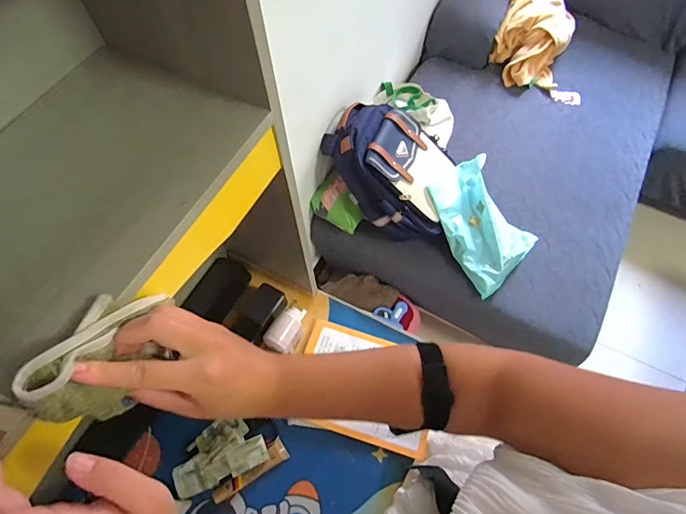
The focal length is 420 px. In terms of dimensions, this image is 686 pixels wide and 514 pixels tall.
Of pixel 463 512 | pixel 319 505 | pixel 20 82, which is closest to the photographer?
pixel 463 512

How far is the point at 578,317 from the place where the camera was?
1182 millimetres

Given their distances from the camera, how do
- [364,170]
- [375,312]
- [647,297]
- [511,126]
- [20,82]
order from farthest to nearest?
1. [647,297]
2. [511,126]
3. [375,312]
4. [364,170]
5. [20,82]

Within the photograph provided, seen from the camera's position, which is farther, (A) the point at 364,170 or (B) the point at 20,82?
(A) the point at 364,170

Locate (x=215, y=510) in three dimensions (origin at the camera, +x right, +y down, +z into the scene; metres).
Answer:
(-0.205, 0.412, 0.696)

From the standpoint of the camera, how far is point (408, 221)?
3.761 feet

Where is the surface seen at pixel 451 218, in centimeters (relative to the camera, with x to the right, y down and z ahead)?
(31.3, -11.0, 118.2)

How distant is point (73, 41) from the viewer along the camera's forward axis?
1.385 ft

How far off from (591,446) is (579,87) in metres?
1.77

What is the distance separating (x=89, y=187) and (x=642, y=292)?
1.99 m

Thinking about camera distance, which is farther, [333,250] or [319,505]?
[333,250]

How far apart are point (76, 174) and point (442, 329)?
1276mm

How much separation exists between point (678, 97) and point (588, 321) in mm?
1236

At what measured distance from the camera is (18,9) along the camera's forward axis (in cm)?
38.9

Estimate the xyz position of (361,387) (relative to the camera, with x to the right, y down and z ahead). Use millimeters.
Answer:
(17, 116, 374)

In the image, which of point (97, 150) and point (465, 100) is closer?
point (97, 150)

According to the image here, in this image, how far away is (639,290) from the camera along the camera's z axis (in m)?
1.71

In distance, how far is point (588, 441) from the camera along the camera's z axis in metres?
0.28

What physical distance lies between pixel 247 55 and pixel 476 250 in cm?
96.8

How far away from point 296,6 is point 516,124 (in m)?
0.87

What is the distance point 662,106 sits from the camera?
1711 mm

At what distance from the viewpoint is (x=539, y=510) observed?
25.7cm

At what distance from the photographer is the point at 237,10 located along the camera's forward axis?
320 millimetres
